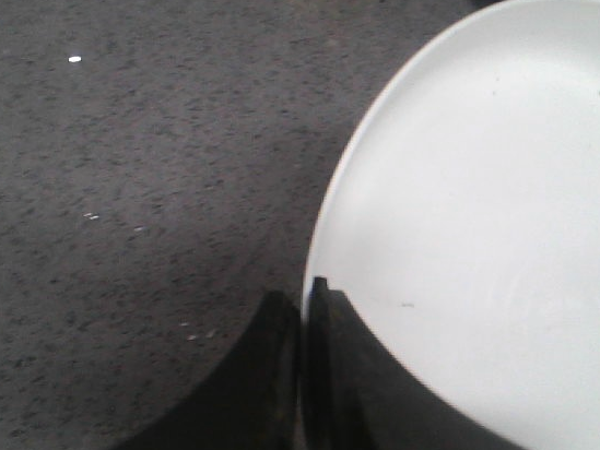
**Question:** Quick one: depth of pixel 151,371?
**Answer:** 10.1 in.

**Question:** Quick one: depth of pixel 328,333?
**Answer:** 3.9 in.

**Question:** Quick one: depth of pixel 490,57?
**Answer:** 6.6 in.

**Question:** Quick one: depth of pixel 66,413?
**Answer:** 9.5 in.

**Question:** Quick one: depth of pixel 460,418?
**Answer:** 2.8 in.

